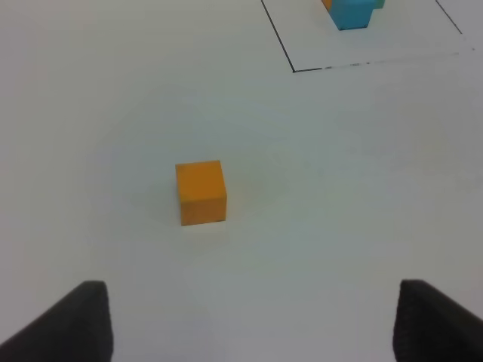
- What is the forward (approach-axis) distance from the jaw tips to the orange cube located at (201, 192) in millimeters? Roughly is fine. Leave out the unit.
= 241
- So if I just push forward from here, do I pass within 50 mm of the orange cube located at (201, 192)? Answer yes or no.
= No
